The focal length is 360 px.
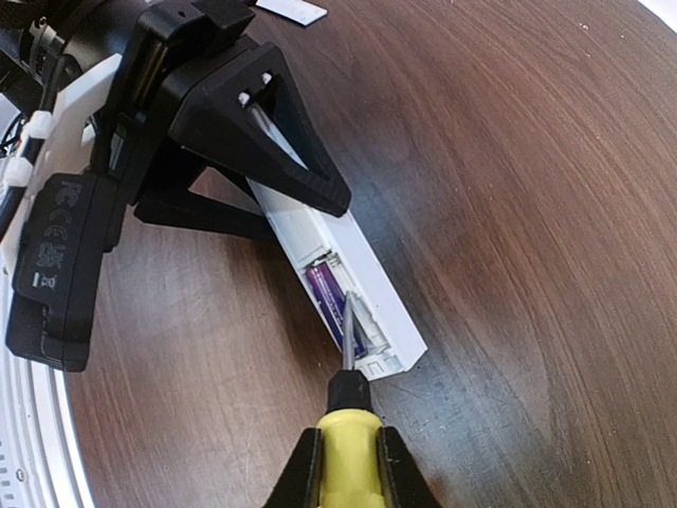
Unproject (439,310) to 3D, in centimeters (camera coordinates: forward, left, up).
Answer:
(17.8, -4.9, -3.0)

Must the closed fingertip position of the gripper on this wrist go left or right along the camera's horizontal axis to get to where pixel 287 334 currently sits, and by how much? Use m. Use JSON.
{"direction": "left", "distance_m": 0.031}

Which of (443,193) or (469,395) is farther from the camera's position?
(443,193)

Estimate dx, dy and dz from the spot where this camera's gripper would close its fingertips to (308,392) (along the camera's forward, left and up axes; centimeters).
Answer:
(7.8, 1.9, -1.6)

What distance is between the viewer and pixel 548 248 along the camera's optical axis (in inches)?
7.14

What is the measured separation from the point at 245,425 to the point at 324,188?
0.125 m

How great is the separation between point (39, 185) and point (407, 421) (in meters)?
0.174

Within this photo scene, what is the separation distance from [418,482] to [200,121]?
11.3 cm

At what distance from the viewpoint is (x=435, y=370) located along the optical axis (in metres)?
0.166

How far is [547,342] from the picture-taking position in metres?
0.163

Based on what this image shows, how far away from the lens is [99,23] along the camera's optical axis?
0.091 metres

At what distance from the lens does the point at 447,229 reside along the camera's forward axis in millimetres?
194

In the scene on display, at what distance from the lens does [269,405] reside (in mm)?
170

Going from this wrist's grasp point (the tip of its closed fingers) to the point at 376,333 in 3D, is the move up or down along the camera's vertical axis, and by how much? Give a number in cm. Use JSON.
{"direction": "up", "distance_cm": 2.1}

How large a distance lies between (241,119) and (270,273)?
104mm

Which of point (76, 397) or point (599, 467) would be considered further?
point (76, 397)

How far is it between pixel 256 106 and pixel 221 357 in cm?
12.9

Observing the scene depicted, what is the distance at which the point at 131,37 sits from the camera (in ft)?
0.270

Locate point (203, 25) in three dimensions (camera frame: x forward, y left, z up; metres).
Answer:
(0.093, 0.045, 0.072)

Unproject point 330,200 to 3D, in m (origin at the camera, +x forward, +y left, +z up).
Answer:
(0.143, 0.005, 0.020)

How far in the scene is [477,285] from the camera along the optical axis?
18.0 cm

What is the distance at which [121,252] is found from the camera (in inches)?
8.55

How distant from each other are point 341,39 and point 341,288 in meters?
0.230

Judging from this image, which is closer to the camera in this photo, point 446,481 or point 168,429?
point 446,481

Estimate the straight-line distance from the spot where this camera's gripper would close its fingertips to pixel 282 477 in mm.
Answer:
31
